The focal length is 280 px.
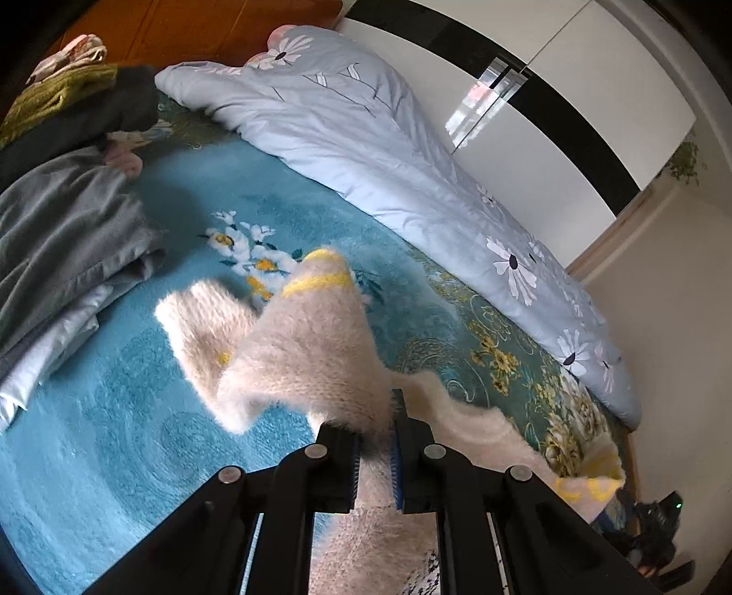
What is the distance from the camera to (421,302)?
0.389 meters

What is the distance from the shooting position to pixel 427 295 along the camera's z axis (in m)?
0.410

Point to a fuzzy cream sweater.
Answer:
(302, 348)

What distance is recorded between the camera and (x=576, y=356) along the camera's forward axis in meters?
0.521

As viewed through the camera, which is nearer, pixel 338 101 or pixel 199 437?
pixel 199 437

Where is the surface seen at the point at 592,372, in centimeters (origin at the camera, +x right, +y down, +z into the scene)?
(56.1, 12.7, 53.4)

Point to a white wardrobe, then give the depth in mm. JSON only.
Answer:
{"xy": [549, 115], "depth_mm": 966}

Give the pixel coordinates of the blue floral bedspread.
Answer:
[115,435]

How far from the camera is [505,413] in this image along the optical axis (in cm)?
33.9

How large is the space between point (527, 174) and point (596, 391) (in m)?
1.265

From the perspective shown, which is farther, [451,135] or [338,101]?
[451,135]

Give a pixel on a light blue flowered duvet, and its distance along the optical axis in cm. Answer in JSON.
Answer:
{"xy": [389, 151], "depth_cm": 59.0}

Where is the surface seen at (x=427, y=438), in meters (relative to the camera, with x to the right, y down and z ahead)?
(0.020, 0.039, 0.087)

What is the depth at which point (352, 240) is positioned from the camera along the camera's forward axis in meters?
0.401

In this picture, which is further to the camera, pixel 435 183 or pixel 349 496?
pixel 435 183

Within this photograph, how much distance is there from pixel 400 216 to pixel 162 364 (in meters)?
0.422

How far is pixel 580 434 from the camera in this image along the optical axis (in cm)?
42.0

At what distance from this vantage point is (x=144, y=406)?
5.79 inches

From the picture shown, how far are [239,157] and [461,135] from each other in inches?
52.82

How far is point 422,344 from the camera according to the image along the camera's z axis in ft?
1.107

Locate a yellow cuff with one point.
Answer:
(320, 270)
